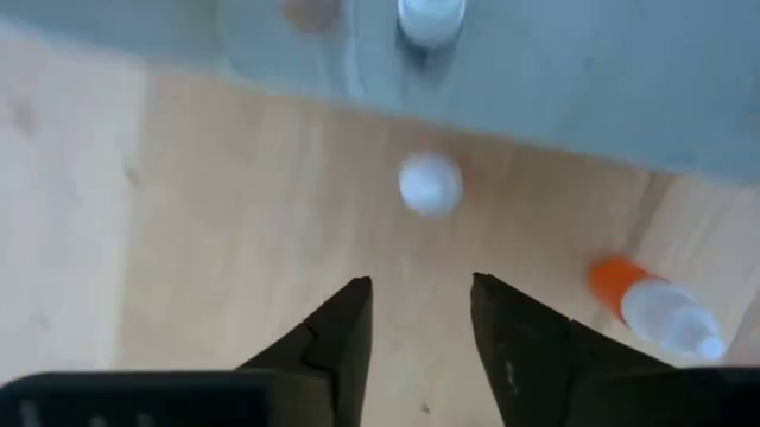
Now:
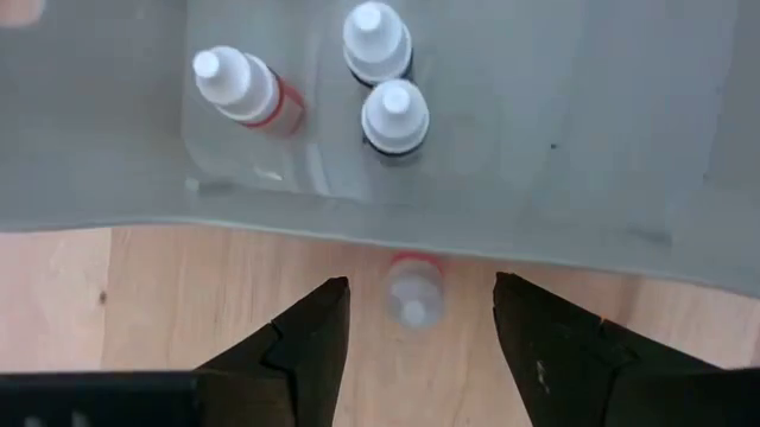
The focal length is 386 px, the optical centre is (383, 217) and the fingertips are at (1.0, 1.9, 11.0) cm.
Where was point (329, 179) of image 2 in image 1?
[362, 78]
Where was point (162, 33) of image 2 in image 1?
out of view
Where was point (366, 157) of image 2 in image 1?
[400, 55]
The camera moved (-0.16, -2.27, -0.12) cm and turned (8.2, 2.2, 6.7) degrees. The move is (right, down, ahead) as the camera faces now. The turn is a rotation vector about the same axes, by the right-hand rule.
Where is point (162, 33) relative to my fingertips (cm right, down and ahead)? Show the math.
In image 1: out of view, so can't triangulate
Depth by eye ≈ 12.6 cm
Right of the camera = (x - centre x) × depth / focal length = (162 - 383) × 12.6 / 386 = -7.2 cm
Down from the camera = (y - centre y) × depth / focal length = (33 - 217) × 12.6 / 386 = -6.0 cm
Offset = (right, down, depth) - fingertips = (-7.2, -6.0, 12.6) - (1.0, 1.9, 11.0) = (-8.2, -7.9, 1.6) cm
Is that point where the fingertips would close? no
